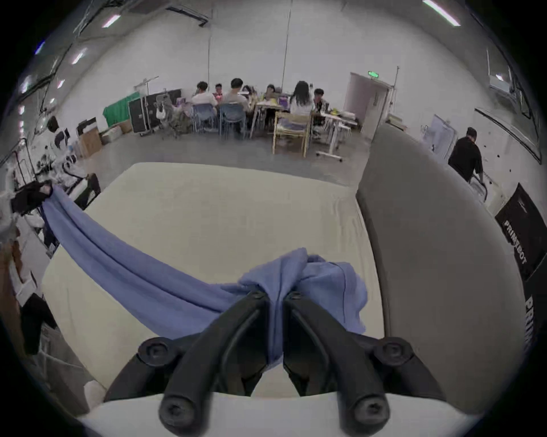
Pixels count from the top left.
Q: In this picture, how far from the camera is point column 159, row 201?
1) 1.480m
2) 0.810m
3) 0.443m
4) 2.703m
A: 2)
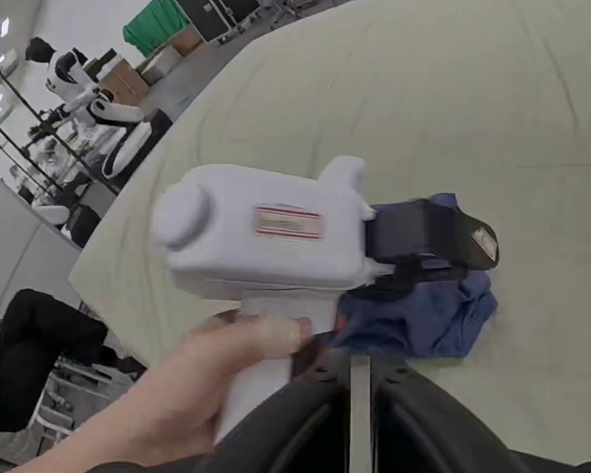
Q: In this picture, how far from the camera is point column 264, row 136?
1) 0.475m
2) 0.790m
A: 2)
